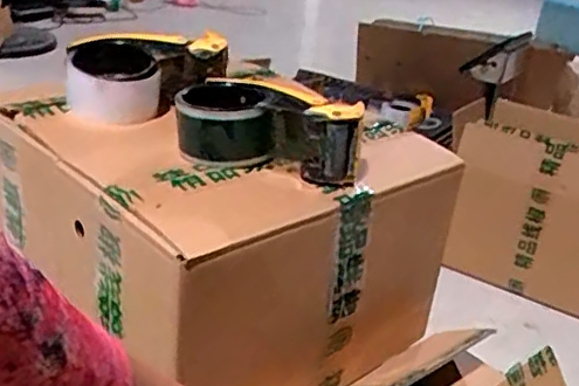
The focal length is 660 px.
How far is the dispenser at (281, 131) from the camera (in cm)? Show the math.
Edges: (175, 111), (359, 142)
Physical size ≈ 16.8 cm
Apparent size = √((359 − 175)² + (142 − 111)²) = 187 px
Distance = focal length × physical size ÷ apparent size = 660 × 16.8 ÷ 187 = 59.3 cm
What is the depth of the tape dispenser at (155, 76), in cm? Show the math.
Edges: (66, 77), (225, 75)
Physical size ≈ 17.0 cm
Apparent size = √((225 − 66)² + (77 − 75)²) = 159 px
Distance = focal length × physical size ÷ apparent size = 660 × 17.0 ÷ 159 = 70.6 cm
